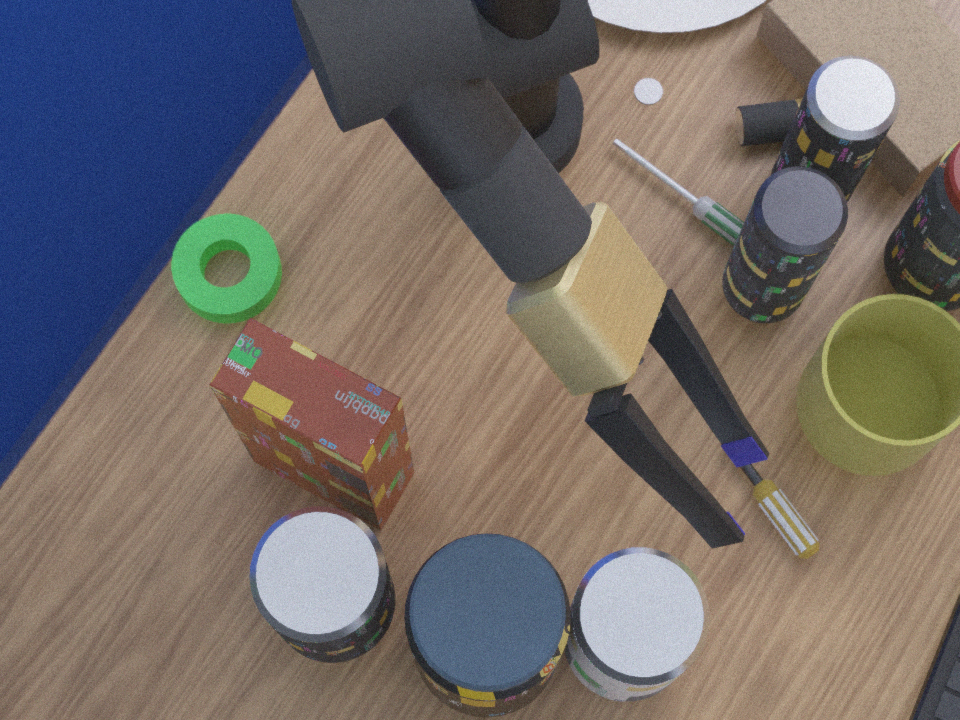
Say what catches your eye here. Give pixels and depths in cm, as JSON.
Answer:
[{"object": "jar", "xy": [487, 624], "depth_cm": 85.1}, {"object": "coin", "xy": [648, 91], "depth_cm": 109.1}]

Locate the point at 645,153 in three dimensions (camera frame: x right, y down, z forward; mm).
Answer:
(108, -135, 1080)

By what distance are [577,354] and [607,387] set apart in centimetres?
2.4

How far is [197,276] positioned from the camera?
103.6 cm

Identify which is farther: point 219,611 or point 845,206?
point 219,611

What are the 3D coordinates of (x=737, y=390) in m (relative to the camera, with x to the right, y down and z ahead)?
(0.161, 0.019, 1.035)

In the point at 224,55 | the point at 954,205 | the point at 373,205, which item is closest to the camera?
the point at 954,205

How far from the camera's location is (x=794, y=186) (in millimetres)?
930

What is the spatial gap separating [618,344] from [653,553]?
158mm

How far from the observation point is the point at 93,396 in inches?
40.70

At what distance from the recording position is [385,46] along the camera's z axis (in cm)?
71.7

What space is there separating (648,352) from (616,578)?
0.645 ft

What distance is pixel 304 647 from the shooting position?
36.13 inches

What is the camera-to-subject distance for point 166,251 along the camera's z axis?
1.963 metres

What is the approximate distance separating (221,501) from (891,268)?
17.35 inches

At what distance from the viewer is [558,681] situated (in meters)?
0.985

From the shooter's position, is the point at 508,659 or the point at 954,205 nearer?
the point at 508,659

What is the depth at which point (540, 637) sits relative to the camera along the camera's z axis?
0.849 m
